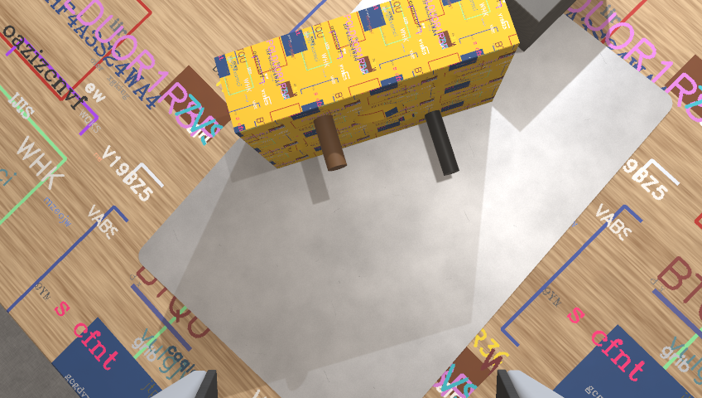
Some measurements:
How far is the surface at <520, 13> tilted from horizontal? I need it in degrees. Approximately 90 degrees
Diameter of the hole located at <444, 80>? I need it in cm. Approximately 2.1 centimetres
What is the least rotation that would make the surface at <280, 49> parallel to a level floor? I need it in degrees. Approximately 0 degrees
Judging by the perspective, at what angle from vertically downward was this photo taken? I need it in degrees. Approximately 9 degrees
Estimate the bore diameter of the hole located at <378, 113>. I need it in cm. Approximately 4.1 centimetres
